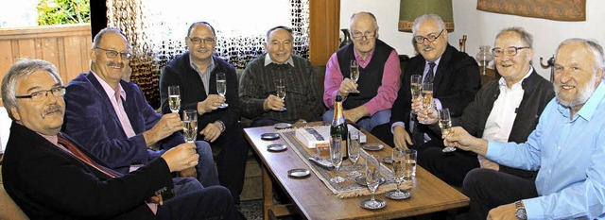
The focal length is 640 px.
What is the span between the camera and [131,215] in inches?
95.8

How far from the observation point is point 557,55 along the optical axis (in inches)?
100

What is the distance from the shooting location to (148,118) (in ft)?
11.8

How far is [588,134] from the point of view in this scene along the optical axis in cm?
245

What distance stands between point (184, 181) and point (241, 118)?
1.50 metres

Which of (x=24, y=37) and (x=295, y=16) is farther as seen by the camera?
(x=24, y=37)

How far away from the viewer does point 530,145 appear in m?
2.85

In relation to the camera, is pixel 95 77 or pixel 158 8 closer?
pixel 95 77

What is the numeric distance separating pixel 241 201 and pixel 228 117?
0.55 metres

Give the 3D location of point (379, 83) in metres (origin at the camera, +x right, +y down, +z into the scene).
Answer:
(0.52, -0.18, 4.35)

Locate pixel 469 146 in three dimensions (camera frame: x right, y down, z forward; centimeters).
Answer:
(76, 17, 292)

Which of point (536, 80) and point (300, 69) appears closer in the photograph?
point (536, 80)

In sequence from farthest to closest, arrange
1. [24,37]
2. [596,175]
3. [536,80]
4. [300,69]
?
1. [24,37]
2. [300,69]
3. [536,80]
4. [596,175]

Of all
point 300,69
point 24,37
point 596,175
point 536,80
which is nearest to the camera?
point 596,175

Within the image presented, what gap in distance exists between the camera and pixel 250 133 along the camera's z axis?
360 cm

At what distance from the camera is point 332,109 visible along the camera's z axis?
439 cm

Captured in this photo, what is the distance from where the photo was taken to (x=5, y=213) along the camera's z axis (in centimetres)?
216

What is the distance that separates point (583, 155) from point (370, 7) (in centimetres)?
304

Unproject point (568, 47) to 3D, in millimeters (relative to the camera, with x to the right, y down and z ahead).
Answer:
(1032, -242, 2496)

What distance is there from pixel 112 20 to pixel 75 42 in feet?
7.26

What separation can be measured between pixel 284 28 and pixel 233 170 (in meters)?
1.05

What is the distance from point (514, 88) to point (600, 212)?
0.98 metres

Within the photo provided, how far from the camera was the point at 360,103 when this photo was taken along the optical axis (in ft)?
14.3
